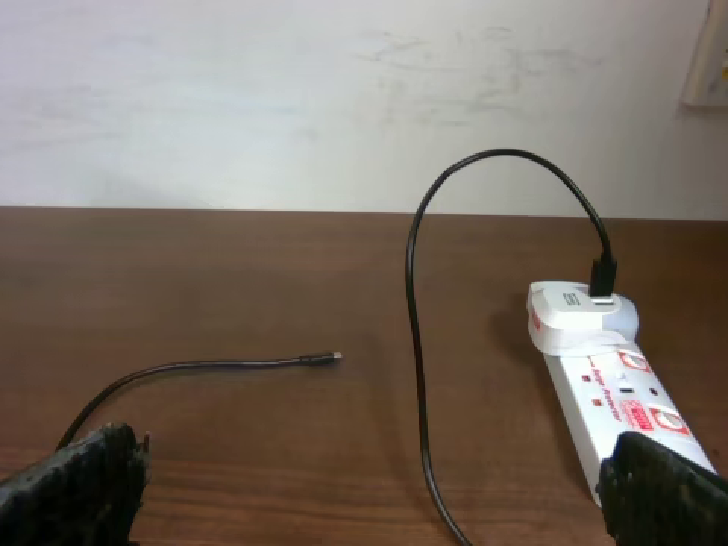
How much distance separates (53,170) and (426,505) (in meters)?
0.603

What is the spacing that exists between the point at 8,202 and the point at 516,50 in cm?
65.3

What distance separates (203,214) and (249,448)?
0.389 metres

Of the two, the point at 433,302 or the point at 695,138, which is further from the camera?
the point at 695,138

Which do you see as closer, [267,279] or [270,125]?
[267,279]

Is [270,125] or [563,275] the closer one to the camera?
[563,275]

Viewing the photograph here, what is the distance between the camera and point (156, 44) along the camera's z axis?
1.774 ft

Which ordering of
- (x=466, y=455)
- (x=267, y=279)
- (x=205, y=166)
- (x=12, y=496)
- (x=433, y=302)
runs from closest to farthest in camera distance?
(x=12, y=496), (x=466, y=455), (x=433, y=302), (x=267, y=279), (x=205, y=166)

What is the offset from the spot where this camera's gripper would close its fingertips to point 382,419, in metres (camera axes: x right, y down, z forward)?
(0.010, 0.062, 0.232)

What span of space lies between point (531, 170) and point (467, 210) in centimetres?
9.0

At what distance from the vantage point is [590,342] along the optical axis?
1.088ft

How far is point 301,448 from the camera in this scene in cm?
30.7

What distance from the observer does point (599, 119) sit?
1.831 ft

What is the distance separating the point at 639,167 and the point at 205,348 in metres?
0.531

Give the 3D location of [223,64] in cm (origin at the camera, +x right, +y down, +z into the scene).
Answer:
(-15.5, -23.1, 54.7)

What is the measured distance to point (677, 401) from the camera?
0.338m

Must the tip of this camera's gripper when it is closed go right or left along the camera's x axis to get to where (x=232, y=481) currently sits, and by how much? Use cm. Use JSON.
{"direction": "left", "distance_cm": 7.8}

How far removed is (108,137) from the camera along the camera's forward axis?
1.951 ft

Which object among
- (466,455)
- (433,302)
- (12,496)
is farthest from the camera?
(433,302)

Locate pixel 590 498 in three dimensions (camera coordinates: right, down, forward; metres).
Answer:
(0.129, 0.128, 0.274)

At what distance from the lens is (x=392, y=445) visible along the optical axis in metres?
0.309

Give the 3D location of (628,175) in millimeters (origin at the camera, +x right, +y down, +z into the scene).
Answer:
(324, -120, 590)

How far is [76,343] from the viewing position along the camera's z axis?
399 mm

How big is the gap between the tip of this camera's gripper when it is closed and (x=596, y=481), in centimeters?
22.8

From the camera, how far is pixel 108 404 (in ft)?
1.122

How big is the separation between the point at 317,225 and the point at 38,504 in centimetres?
53.6

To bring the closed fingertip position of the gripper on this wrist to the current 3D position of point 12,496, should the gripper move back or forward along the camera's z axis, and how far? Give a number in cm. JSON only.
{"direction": "back", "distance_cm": 2.9}
